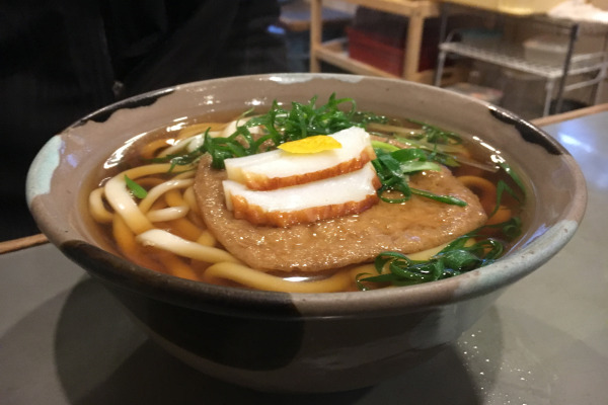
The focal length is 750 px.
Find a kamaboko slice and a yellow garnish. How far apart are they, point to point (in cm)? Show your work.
Kamaboko slice: pixel (304, 198), depth ≈ 30.2 cm
Yellow garnish: pixel (311, 145), depth ≈ 31.0 cm
Gap in the image plane ≈ 2.3 cm
Depth gap = 31.0 - 30.2 = 0.8 cm
Total distance = √(gap in the image plane² + depth gap²) = √(2.3² + 0.8²) = 2.4 cm
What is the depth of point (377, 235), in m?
0.298
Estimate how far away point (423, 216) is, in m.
0.314
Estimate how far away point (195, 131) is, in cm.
39.0
